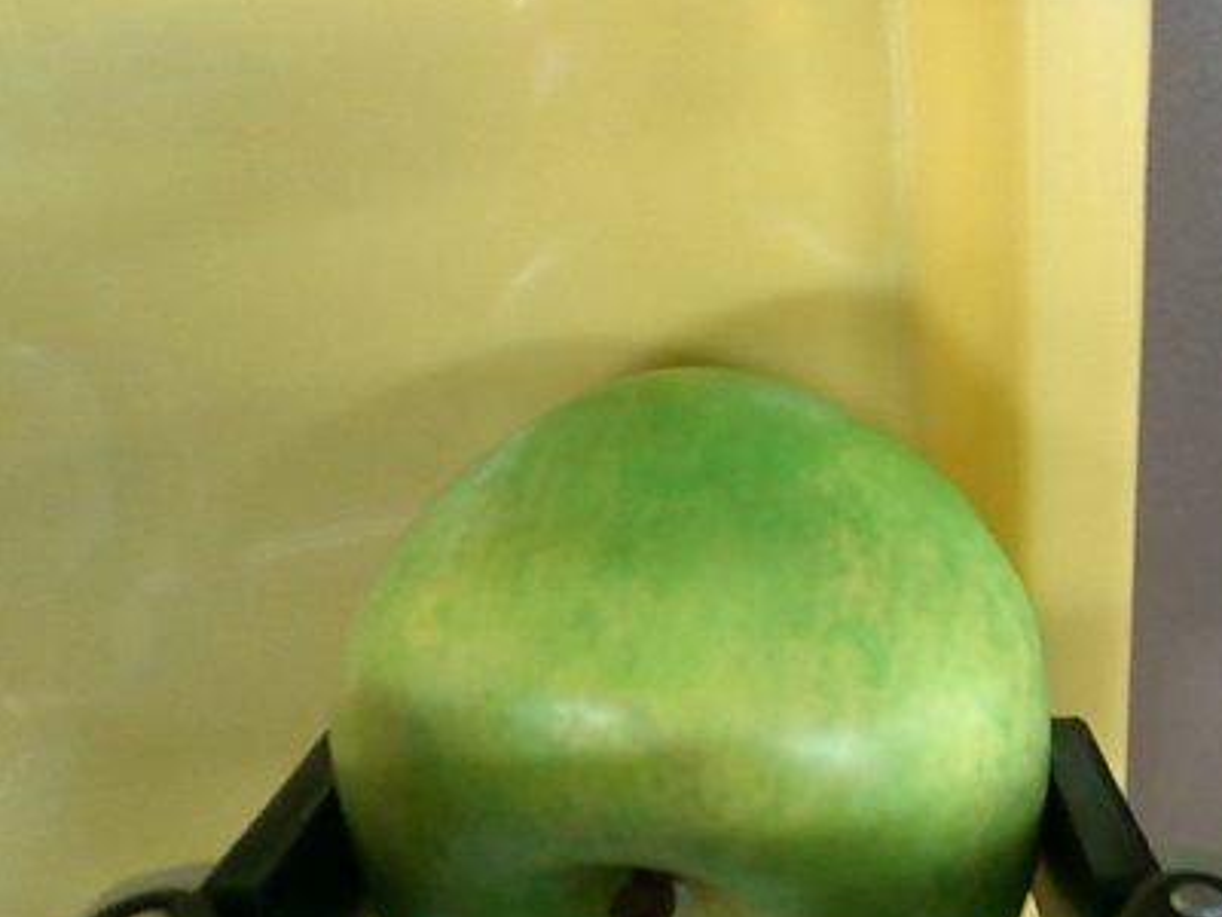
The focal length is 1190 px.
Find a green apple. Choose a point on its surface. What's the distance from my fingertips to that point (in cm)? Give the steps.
Where the fingertips would meet: pixel (708, 753), depth ≈ 16.4 cm
Green apple: pixel (695, 722), depth ≈ 10.9 cm
Ahead = object depth − fingertip depth = 10.9 − 16.4 = -5.5 cm
Right of the fingertips ≈ 0.2 cm
Down from the fingertips ≈ -2.3 cm
Total distance = √(ahead² + right² + down²) = √((-5.5)² + 0.2² + (-2.3)²) = 6.0 cm
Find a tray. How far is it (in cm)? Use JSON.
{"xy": [328, 74], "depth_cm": 14.7}
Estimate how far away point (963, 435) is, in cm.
15.6
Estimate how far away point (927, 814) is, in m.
0.112
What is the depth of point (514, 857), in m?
0.114
